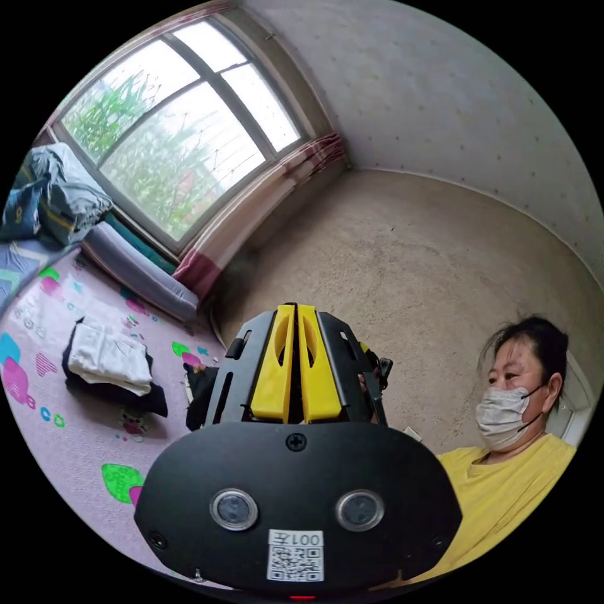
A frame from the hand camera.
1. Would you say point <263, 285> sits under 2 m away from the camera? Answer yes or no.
yes
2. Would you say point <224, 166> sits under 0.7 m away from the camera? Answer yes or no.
no
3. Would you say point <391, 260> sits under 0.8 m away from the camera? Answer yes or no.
no
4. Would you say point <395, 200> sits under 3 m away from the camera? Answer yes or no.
yes
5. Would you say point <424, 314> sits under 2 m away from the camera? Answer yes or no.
yes
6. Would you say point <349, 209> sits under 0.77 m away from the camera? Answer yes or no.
no
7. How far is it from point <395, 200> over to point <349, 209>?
The straight-line distance between point <395, 200> and point <349, 209> is 0.45 m.
